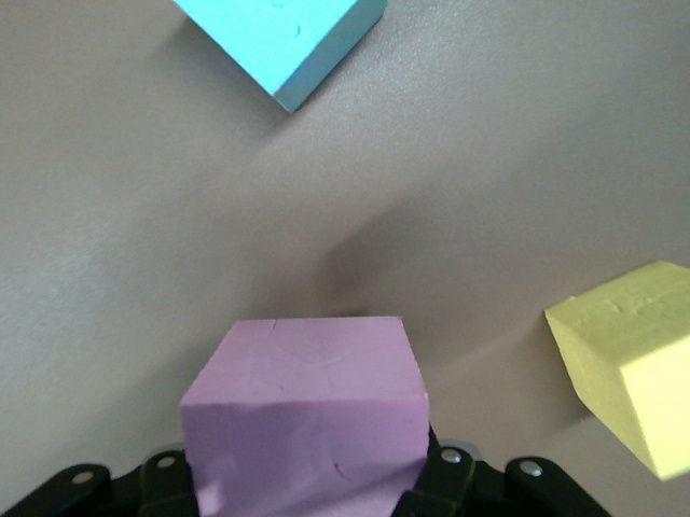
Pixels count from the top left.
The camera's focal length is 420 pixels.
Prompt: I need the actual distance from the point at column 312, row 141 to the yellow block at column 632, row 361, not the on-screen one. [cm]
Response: 15.7

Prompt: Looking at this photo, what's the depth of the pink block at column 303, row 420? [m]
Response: 0.104

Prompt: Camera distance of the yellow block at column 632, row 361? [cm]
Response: 15.8

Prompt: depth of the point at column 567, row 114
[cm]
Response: 18.7

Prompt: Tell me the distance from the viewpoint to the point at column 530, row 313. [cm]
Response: 21.2

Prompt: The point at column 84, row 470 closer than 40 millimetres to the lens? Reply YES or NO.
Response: NO.

